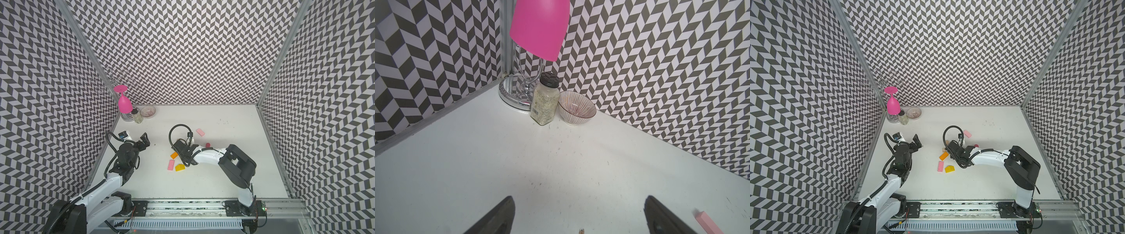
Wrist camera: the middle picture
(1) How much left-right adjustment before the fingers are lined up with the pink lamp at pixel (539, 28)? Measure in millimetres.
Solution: 50 millimetres to the left.
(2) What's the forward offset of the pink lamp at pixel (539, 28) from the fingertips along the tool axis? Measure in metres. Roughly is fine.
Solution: Approx. 0.16 metres.
